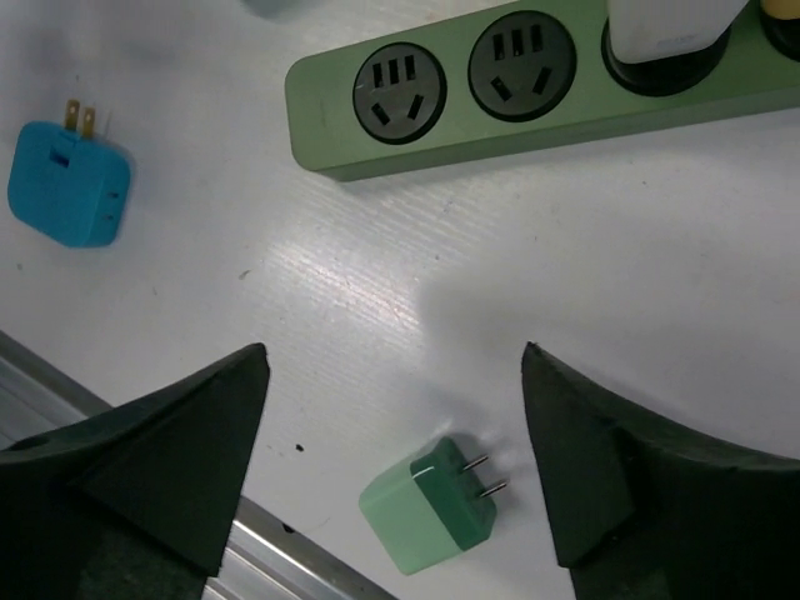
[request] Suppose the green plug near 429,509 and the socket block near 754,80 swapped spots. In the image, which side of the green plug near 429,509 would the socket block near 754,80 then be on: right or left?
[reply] left
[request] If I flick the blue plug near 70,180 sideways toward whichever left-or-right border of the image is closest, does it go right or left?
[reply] left
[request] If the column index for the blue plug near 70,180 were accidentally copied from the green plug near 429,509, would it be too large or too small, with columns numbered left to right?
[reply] too large
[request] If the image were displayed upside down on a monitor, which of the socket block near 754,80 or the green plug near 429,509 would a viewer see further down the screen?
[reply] the socket block
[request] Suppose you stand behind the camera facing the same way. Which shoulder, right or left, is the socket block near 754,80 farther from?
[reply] left
